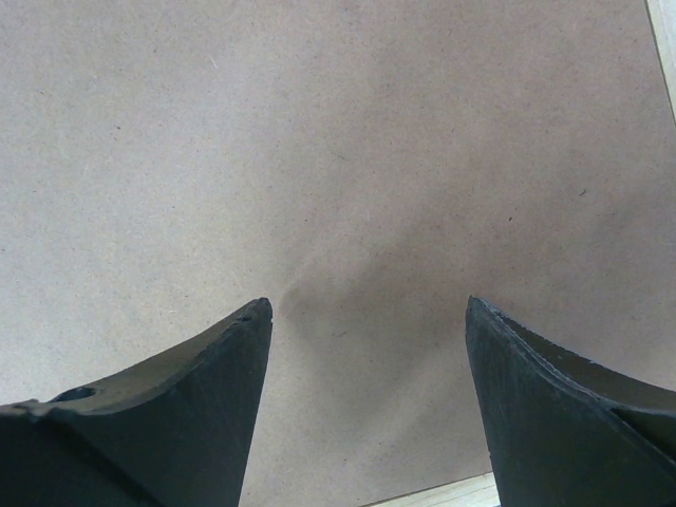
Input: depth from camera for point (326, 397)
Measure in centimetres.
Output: 17.3 cm
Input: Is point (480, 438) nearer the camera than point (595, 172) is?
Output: no
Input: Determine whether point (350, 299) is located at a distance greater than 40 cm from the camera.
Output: no
